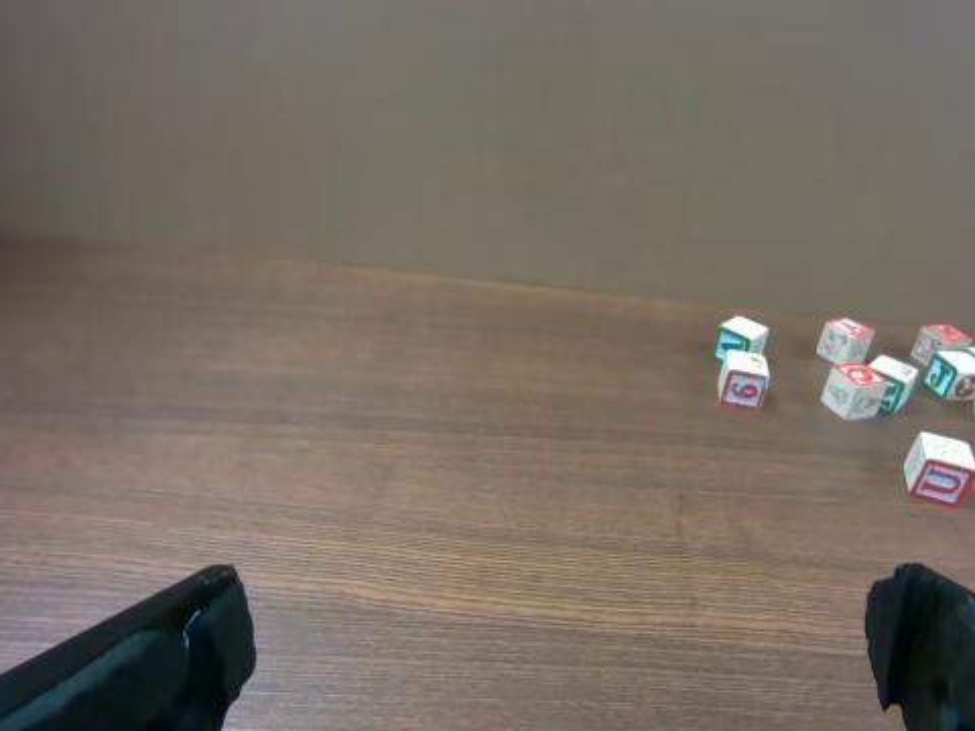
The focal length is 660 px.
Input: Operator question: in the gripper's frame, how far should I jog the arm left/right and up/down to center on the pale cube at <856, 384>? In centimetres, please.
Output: right by 20.2 centimeters, down by 14.5 centimeters
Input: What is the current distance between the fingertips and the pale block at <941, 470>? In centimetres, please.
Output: 37.9 centimeters
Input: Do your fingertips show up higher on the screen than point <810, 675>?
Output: yes
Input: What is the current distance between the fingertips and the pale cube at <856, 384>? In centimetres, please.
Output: 42.6 centimeters
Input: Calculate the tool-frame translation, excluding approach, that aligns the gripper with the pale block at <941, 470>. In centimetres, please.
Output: right by 22.5 centimeters, down by 15.9 centimeters
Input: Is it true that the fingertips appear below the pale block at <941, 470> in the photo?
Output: yes
